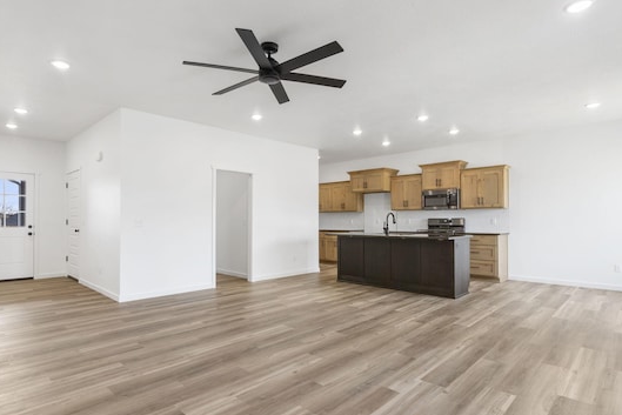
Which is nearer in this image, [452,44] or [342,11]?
[342,11]

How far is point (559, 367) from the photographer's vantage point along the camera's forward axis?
2.97m

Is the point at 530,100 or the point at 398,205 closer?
the point at 530,100

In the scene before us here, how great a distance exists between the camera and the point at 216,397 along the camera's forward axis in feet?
7.47

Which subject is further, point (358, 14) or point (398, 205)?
point (398, 205)

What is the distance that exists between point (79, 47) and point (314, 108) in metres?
3.04

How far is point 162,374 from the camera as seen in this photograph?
2602mm

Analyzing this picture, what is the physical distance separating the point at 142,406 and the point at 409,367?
78.8 inches

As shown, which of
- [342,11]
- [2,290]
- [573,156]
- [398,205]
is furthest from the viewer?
[398,205]

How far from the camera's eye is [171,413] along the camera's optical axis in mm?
2074

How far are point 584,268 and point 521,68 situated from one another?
4384mm

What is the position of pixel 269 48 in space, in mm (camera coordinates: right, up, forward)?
(-393, 1471, 3344)

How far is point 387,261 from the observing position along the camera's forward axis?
244 inches

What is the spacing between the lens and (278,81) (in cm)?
348

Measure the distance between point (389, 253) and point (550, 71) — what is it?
331 cm

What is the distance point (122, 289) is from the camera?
489 cm

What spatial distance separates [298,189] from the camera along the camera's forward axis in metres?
7.82

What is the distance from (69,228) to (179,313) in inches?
169

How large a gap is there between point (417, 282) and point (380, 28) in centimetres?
396

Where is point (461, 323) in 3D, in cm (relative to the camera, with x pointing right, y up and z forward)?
(170, -133, 411)

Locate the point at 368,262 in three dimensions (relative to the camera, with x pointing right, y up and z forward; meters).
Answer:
(1.03, -1.01, 6.48)

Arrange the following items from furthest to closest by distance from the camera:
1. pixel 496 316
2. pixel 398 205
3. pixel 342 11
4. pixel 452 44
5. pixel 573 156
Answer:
pixel 398 205
pixel 573 156
pixel 496 316
pixel 452 44
pixel 342 11

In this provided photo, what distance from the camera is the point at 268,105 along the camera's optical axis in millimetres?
5089
